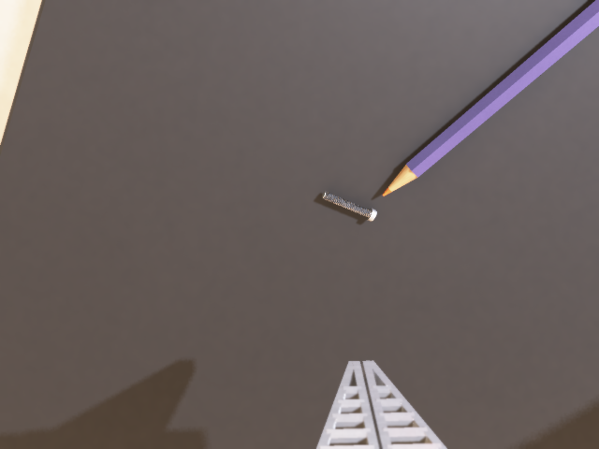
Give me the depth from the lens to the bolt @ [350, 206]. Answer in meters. I'd say 0.214 meters.
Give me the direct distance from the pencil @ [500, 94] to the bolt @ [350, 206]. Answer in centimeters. roughly 8.0 centimeters
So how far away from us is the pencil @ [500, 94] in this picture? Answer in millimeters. Approximately 183 millimeters.
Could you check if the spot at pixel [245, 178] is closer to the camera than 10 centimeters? No
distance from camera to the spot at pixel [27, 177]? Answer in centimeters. Roughly 20.6 centimeters.
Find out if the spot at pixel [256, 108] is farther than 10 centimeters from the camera Yes
